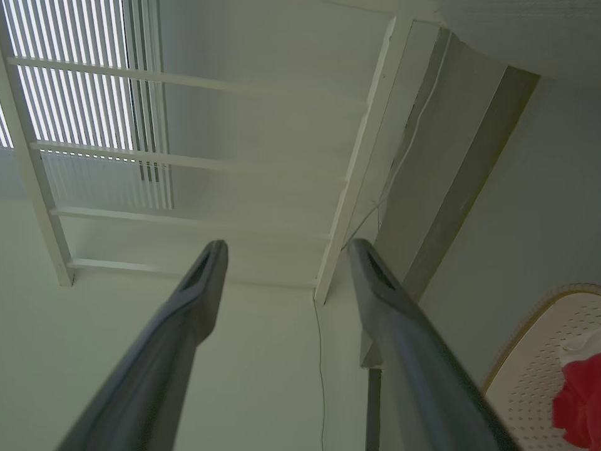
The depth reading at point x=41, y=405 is 83.8 cm.
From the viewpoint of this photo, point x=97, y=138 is 79.4 cm away.
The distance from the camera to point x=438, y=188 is 73.2 cm.
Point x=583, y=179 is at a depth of 48.1 cm.
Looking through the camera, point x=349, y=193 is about 82.9 cm away.
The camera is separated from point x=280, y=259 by 107.1 cm.
